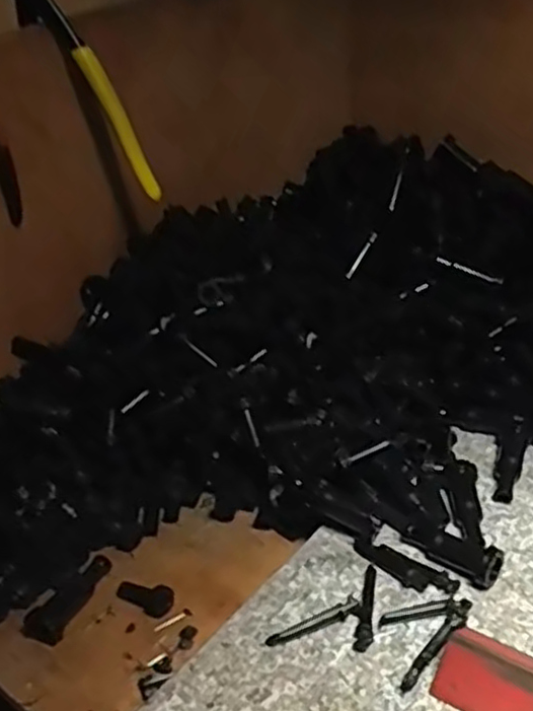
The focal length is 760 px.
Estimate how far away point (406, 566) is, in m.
0.473
